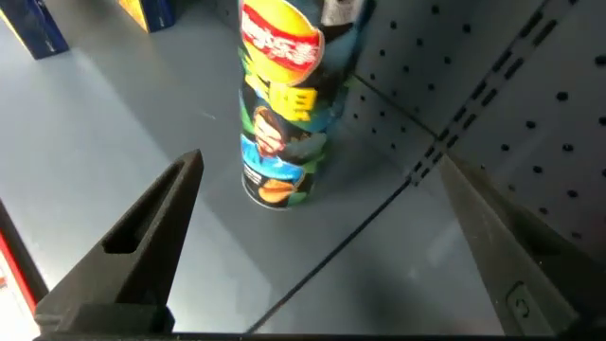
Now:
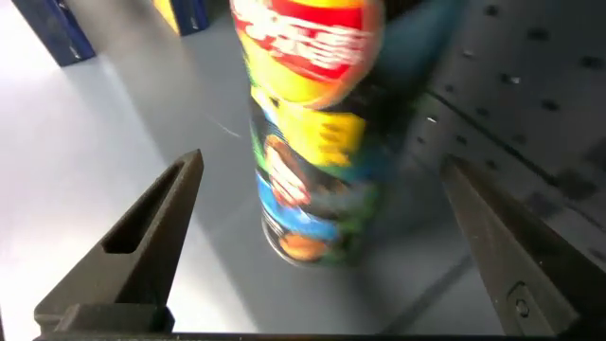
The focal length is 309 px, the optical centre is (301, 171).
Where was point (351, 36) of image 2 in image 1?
[312, 48]
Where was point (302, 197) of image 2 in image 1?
[279, 146]
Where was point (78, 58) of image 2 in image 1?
[53, 51]
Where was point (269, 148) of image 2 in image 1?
[257, 115]
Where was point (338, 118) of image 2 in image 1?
[305, 91]
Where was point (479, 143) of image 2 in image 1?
[394, 115]
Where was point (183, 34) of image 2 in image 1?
[151, 31]
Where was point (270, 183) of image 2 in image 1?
[255, 141]
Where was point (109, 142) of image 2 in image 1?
[98, 126]
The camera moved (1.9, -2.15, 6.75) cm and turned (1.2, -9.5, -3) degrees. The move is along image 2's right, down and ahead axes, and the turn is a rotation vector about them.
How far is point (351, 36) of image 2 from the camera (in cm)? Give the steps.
In image 1: (312, 48)
Lens distortion: small
Without the rotation = (312, 48) rotated by (-1.2, 9.5, 3) degrees = (370, 55)
Shift in x = 370 - 351 = 19 px
Pixels from centre = 370 - 301 = 69 px
Depth = (focal length * move right - pixels from centre * move ahead) / shift = (309 * 1.9 - 69 * 6.75) / 19 = (587.1 - 465.75) / 19 = 121.35 / 19 = 6.4 cm
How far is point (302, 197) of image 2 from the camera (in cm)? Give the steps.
In image 1: (279, 146)
Lens distortion: small
Without the rotation = (279, 146) rotated by (-1.2, 9.5, 3) degrees = (332, 153)
Shift in y = 153 - 197 = -44 px
Pixels from centre = 153 - 171 = -18 px
Depth = (focal length * move down - pixels from centre * move ahead) / shift = (309 * (-2.15) - (-18) * 6.75) / (-44) = (-664.35 - (-121.5)) / (-44) = -542.85 / (-44) = 12.3 cm
